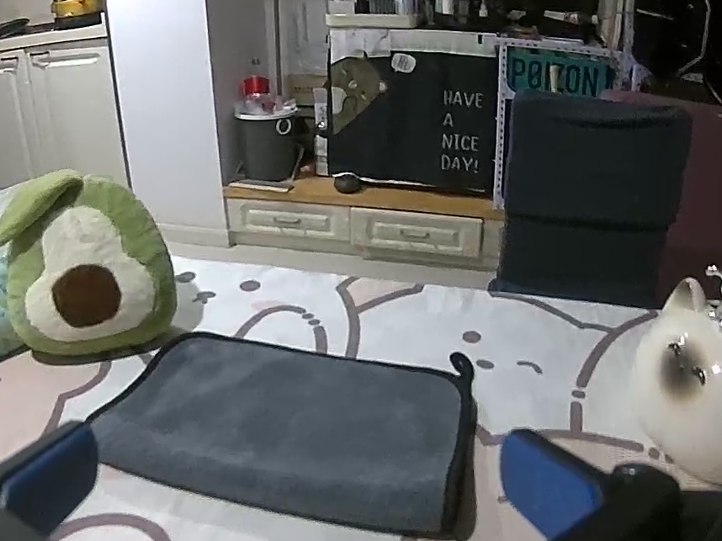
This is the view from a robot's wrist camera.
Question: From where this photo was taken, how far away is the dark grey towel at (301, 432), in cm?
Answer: The dark grey towel at (301, 432) sits about 50.4 centimetres away.

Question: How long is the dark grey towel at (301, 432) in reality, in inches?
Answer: Maybe 12.4 inches.

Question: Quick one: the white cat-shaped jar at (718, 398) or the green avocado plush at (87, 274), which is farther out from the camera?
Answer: The green avocado plush is deeper.

